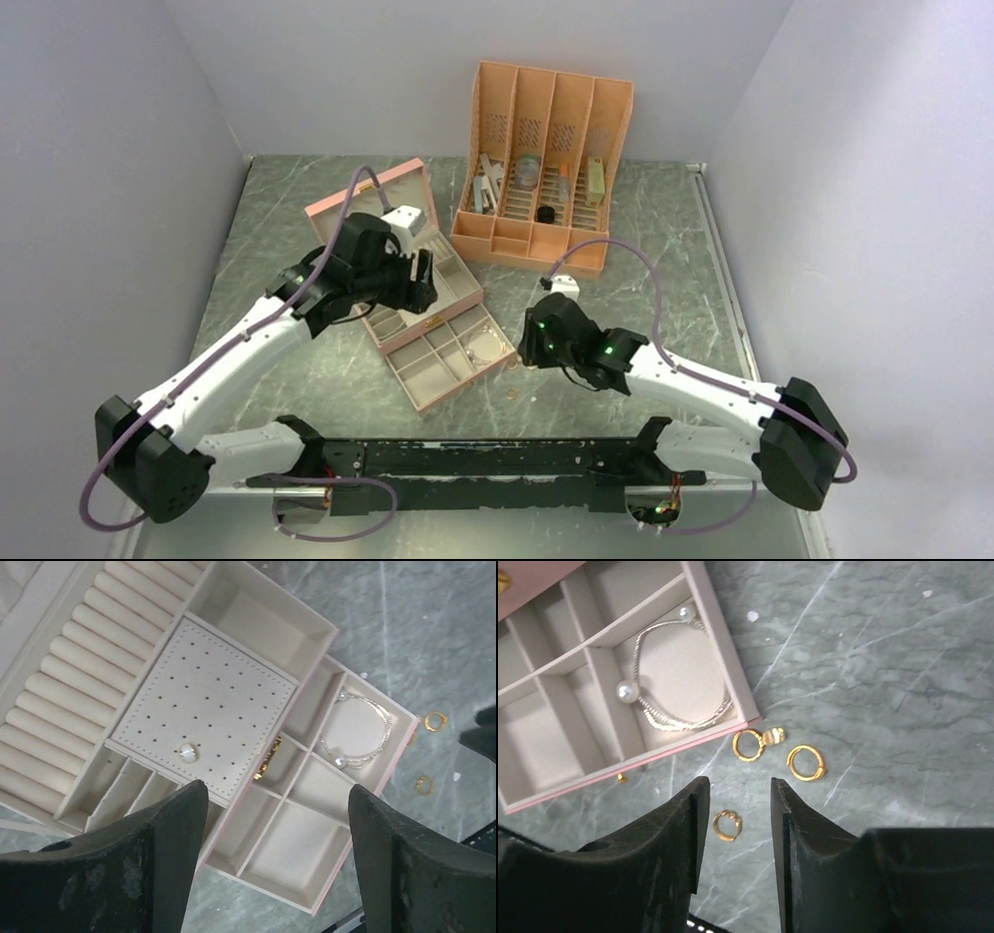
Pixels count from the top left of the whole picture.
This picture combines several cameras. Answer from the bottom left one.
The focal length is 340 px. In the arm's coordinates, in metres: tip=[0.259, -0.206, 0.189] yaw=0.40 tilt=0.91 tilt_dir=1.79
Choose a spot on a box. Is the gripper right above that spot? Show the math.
Box: pixel (42, 717)
Going straight down, the gripper lands at: (251, 772)
Offset right in the image ≈ -0.143 m
Offset up in the image ≈ 0.038 m
Image right, in the arm's axes = (cos(yaw), sin(yaw)) = (cos(0.40), sin(0.40)) = (0.921, 0.389)
Image up, in the arm's axes = (-sin(yaw), cos(yaw)) = (-0.389, 0.921)
Move = offset right × image right + offset up × image up = -0.143 × (0.921, 0.389) + 0.038 × (-0.389, 0.921) = (-0.146, -0.021) m
Target = tip + move = (0.259, -0.206) + (-0.146, -0.021) = (0.113, -0.227) m
Length of the move = √((-0.146)² + (-0.021)²) = 0.148 m
Lined up (within 0.02 m)? 0.148 ≥ 0.02, so no
